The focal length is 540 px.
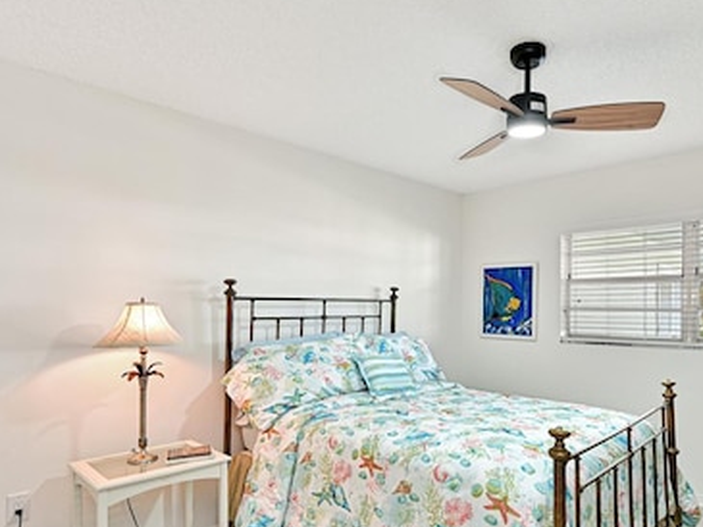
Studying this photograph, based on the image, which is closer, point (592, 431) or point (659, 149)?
point (592, 431)

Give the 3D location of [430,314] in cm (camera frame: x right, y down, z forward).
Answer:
(69, 45, 459)

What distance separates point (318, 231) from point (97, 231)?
1391mm

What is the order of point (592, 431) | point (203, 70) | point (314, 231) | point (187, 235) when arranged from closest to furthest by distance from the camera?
point (592, 431) < point (203, 70) < point (187, 235) < point (314, 231)

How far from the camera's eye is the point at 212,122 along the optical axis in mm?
3323

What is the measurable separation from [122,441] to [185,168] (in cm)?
150

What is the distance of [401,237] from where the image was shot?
14.4 ft

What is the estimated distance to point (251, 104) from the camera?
305 centimetres

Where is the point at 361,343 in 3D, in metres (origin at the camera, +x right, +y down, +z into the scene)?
(0.07, 0.52, 3.43)

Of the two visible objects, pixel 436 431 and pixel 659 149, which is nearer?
pixel 436 431

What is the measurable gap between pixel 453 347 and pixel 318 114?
8.29 ft

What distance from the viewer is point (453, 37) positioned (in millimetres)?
2197

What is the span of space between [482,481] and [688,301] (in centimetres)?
252

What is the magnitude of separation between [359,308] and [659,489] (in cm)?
228

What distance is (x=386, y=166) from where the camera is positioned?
4.13 meters

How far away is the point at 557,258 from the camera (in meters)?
4.19

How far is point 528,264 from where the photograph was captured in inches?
172

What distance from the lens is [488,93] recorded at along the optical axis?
2.03 m

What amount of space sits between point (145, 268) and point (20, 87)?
961 millimetres

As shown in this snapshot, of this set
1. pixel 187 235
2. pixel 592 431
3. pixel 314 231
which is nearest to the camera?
pixel 592 431

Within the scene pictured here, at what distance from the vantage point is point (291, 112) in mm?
3132

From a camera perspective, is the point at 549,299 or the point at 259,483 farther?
the point at 549,299

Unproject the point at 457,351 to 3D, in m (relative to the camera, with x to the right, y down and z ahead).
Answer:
(0.98, 0.80, 4.79)
